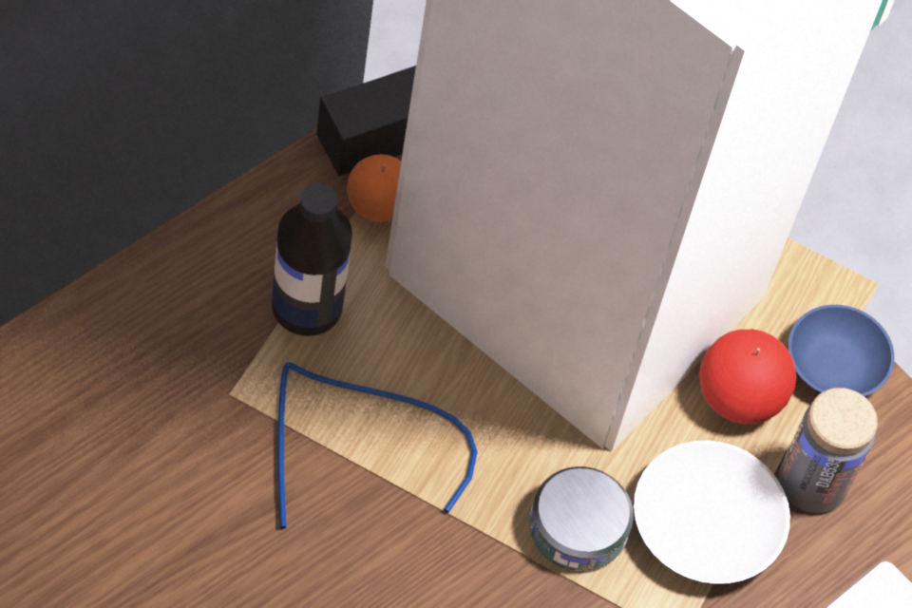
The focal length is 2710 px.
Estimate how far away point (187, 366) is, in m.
2.342
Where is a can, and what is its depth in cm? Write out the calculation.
Location: (580, 519)
Opposite edges: (564, 567), (597, 469)
Apparent span = √((597 - 564)² + (567 - 469)²) = 103 px
True span ≈ 8.8 cm
Depth = focal length × true span / apparent span = 2710 × 8.8 / 103 = 231.5 cm
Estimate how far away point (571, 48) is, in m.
1.965
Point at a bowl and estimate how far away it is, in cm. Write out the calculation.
Location: (841, 350)
Opposite edges: (789, 346), (893, 352)
Apparent span = √((893 - 789)² + (352 - 346)²) = 104 px
True span ≈ 9.2 cm
Depth = focal length × true span / apparent span = 2710 × 9.2 / 104 = 239.7 cm
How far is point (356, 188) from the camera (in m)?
2.396
